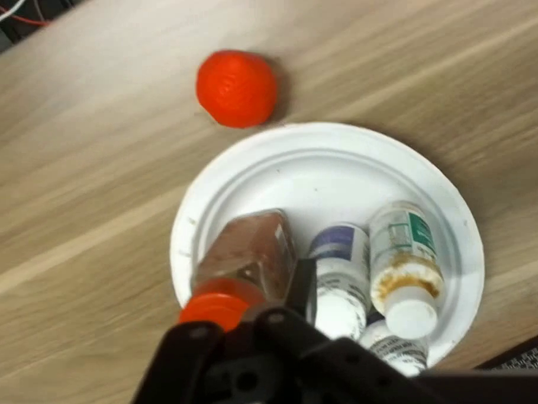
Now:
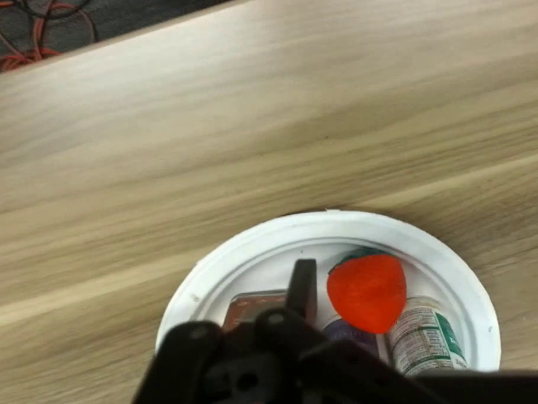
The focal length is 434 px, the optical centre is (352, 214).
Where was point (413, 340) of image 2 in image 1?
[383, 235]
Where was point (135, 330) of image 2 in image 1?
[156, 259]
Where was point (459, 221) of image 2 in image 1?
[421, 121]
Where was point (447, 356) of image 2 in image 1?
[409, 245]
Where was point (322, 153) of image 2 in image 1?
[278, 74]
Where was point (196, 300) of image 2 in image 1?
[193, 223]
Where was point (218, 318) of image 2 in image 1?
[218, 239]
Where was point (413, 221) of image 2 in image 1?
[377, 128]
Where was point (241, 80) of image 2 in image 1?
[193, 19]
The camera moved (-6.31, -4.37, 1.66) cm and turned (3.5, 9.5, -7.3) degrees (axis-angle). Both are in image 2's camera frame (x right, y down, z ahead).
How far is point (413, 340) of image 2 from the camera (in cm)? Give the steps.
In image 1: (383, 235)
Lens distortion: small
With the camera's turn undone = (383, 235) rotated by (-3.5, -9.5, 7.3) degrees = (306, 261)
Parallax in x = 306 - 413 = -107 px
Pixels from centre = 306 - 352 = -46 px
Depth = (focal length · move right - pixels from centre · move ahead) / parallax = (434 · (-6.31) - (-46) · 1.66) / (-107) = (-2738.54 - (-76.36)) / (-107) = -2662.18 / (-107) = 24.9 cm
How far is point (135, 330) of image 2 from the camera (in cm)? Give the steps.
In image 1: (156, 259)
Lens distortion: small
With the camera's turn undone = (156, 259) rotated by (-3.5, -9.5, 7.3) degrees = (53, 259)
Parallax in x = 53 - 135 = -82 px
Pixels from centre = 53 - 352 = -299 px
Depth = (focal length · move right - pixels from centre · move ahead) / parallax = (434 · (-6.31) - (-299) · 1.66) / (-82) = (-2738.54 - (-496.34)) / (-82) = -2242.2 / (-82) = 27.3 cm
